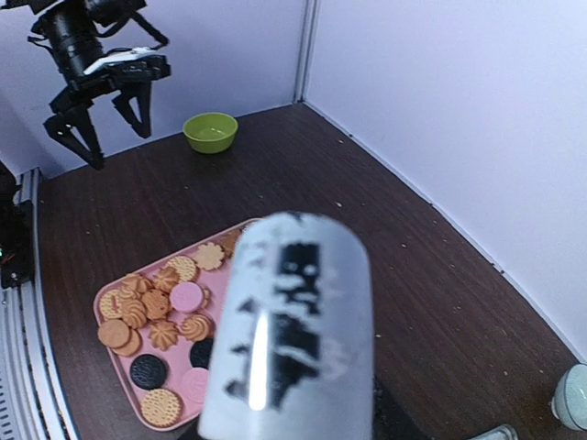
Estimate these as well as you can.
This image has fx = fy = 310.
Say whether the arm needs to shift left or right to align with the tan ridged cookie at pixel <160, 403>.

For the tan ridged cookie at pixel <160, 403>, it's left.

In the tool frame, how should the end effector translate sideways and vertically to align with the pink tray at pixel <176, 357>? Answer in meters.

The alignment correction needed for the pink tray at pixel <176, 357> in the end effector's frame is 0.15 meters to the left and 0.21 meters down.

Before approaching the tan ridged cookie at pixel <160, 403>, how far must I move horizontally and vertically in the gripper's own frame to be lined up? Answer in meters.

In the tool frame, pointing the fingers straight at the tan ridged cookie at pixel <160, 403> calls for a shift of 0.16 meters to the left and 0.23 meters down.

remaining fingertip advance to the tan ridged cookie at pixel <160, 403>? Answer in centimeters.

The tan ridged cookie at pixel <160, 403>: 12 centimeters.

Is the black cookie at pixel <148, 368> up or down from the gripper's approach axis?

In the gripper's frame, the vertical direction toward the black cookie at pixel <148, 368> is down.

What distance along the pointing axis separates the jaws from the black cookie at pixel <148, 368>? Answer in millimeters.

Estimated 152 millimeters.

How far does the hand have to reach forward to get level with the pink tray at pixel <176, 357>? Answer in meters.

About 0.18 meters along the axis.

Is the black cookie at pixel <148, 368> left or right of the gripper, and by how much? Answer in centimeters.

18 centimeters to the left or so.

